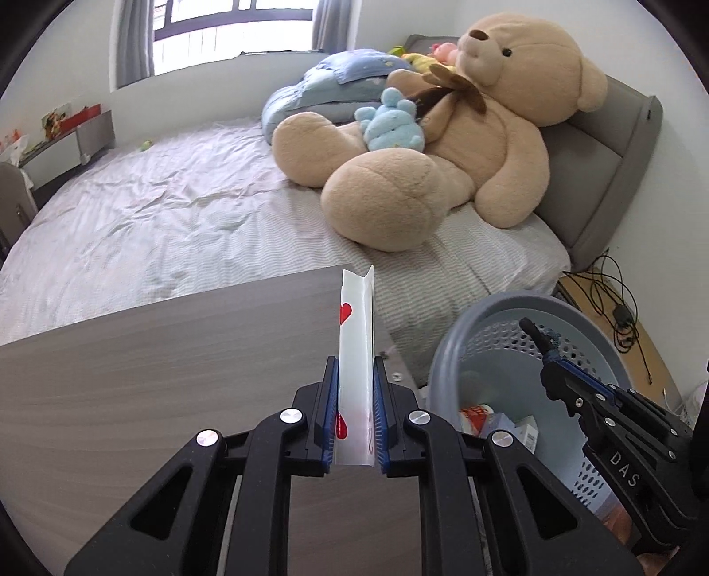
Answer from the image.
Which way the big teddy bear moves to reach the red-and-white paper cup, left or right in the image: left.
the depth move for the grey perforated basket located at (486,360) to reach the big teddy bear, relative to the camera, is farther
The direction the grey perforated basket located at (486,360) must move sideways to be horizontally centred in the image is left.
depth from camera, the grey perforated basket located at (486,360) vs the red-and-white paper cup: farther
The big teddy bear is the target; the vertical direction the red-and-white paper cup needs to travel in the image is up.
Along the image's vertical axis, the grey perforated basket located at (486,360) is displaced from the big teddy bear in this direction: down.
